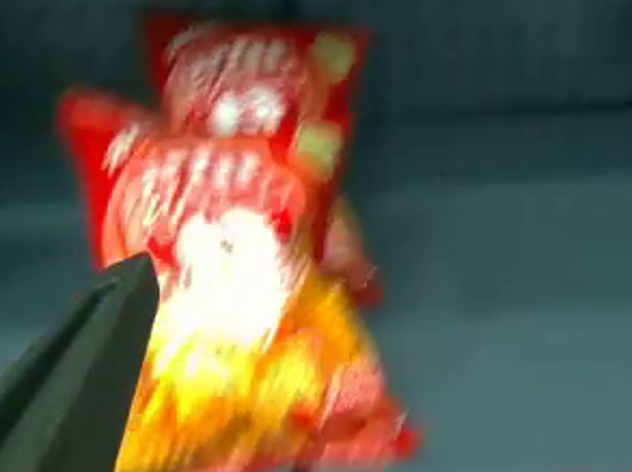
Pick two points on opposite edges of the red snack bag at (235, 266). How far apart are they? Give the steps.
Real size ≈ 15.3 cm
Opposite edges: (216, 139), (266, 467)
Size in pixels = √((266 - 216)² + (467 - 139)²) = 332 px
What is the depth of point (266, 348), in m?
0.29
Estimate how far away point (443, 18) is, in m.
0.48
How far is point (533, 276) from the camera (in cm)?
44.7
